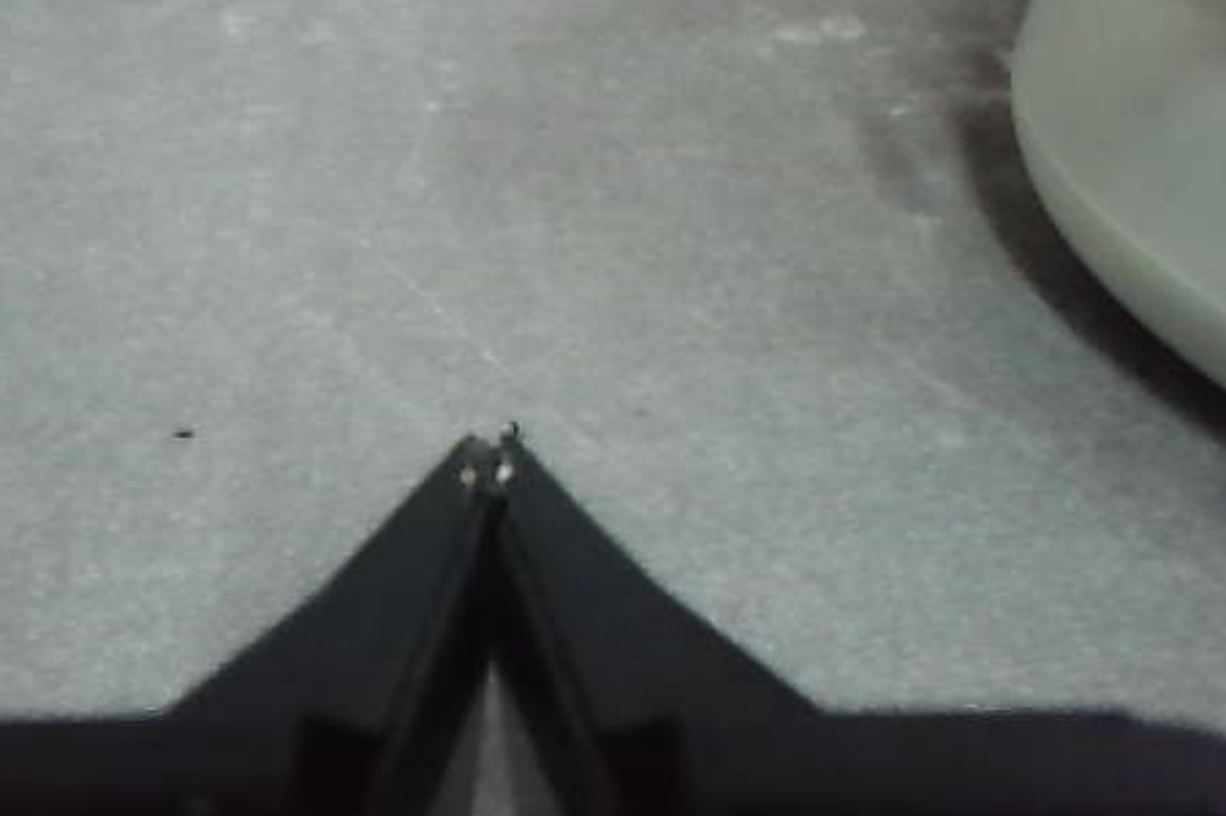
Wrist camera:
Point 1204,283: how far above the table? 3.9 centimeters
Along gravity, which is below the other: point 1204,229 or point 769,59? Point 769,59
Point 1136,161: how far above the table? 5.2 centimeters
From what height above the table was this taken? 20.0 centimeters
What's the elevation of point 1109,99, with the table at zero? 5.9 centimeters
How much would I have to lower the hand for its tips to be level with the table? 9.8 centimeters
